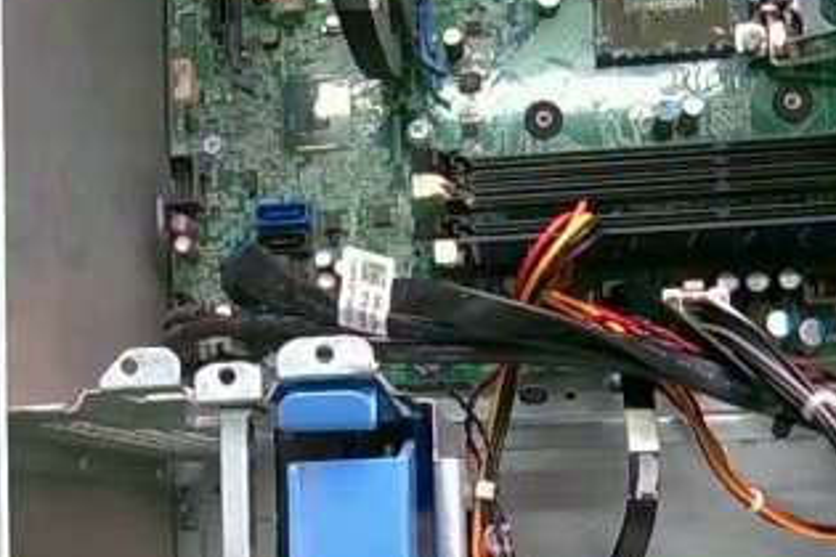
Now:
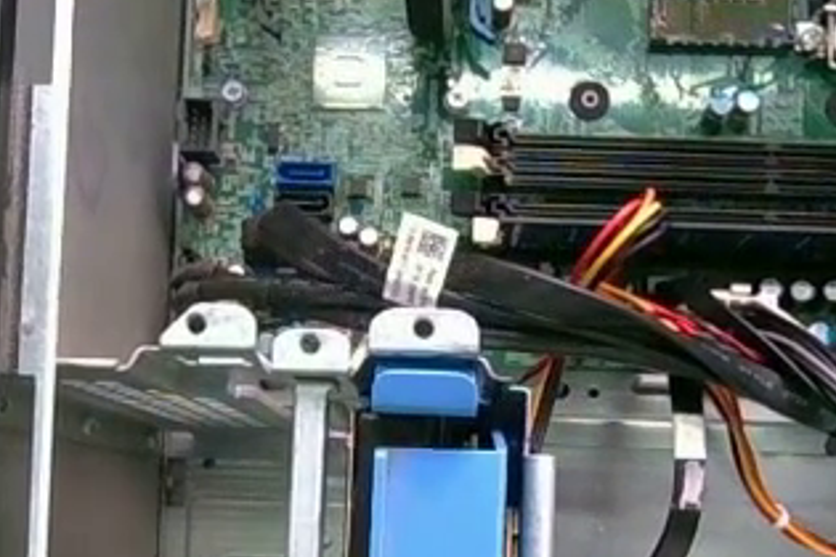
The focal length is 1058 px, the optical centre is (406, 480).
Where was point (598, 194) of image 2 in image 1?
[553, 208]
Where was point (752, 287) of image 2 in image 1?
[705, 283]
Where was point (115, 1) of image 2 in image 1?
[84, 79]
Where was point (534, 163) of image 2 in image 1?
[493, 183]
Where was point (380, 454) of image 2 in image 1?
[293, 469]
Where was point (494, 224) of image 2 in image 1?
[453, 245]
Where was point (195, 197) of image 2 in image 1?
[182, 245]
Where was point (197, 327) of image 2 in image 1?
[130, 370]
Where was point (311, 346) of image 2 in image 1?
[228, 378]
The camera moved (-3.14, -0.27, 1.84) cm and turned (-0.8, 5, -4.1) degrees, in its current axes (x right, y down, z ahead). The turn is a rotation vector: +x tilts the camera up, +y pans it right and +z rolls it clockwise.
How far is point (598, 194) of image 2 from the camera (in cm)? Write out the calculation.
In image 1: (553, 208)
Lens distortion: small
Corrected for the turn = (553, 208) rotated by (0.8, -5, 4.1) degrees = (480, 203)
Disparity in x = 480 - 598 = -118 px
Pixels from centre = 480 - 406 = 74 px
Depth = (focal length × move right - pixels from centre × move ahead) / disparity = (1058 × (-3.14) - 74 × 1.84) / (-118) = (-3322.12 - 136.16) / (-118) = -3458.28 / (-118) = 29.3 cm
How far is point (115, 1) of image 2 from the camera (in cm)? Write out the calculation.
In image 1: (84, 79)
Lens distortion: small
Corrected for the turn = (84, 79) rotated by (0.8, -5, 4.1) degrees = (10, 23)
Disparity in x = 10 - 115 = -105 px
Pixels from centre = 10 - 406 = -396 px
Depth = (focal length × move right - pixels from centre × move ahead) / disparity = (1058 × (-3.14) - (-396) × 1.84) / (-105) = (-3322.12 - (-728.64)) / (-105) = -2593.48 / (-105) = 24.7 cm
